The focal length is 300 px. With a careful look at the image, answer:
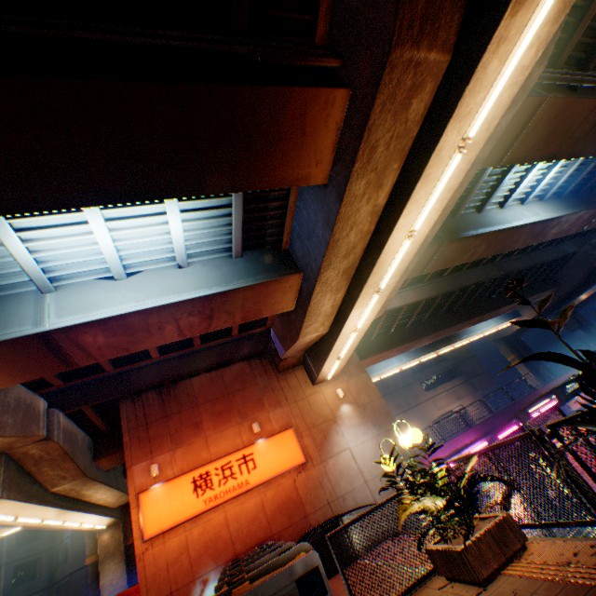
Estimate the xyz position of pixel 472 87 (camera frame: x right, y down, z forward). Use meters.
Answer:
(3.17, -3.83, 5.41)

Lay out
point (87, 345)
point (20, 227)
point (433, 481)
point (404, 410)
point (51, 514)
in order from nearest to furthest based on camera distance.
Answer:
point (433, 481)
point (20, 227)
point (87, 345)
point (51, 514)
point (404, 410)

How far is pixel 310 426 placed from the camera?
14500mm

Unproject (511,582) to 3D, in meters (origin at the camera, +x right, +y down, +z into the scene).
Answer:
(2.64, 3.51, 3.68)

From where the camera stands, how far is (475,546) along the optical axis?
4113mm

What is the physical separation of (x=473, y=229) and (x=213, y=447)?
50.4 ft

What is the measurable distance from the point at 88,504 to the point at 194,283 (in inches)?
655

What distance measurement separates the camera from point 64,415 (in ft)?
43.1

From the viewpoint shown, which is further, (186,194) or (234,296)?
(234,296)

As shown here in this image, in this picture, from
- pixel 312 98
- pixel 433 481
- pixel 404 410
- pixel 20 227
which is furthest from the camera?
pixel 404 410

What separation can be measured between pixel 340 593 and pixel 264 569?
2.29 m

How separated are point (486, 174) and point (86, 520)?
90.9ft

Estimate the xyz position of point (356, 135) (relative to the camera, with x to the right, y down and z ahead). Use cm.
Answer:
(120, -334, 612)

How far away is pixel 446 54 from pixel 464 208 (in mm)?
10502

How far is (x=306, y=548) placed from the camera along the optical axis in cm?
567

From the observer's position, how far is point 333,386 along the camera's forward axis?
16016 mm

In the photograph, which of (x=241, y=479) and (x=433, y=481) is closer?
(x=433, y=481)

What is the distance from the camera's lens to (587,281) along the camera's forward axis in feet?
98.0

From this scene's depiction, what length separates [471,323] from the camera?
27.2m

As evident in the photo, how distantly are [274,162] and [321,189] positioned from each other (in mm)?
1702

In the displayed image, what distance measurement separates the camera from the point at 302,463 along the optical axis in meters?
13.3

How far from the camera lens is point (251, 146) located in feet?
19.9

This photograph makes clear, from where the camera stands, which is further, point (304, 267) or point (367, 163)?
point (304, 267)
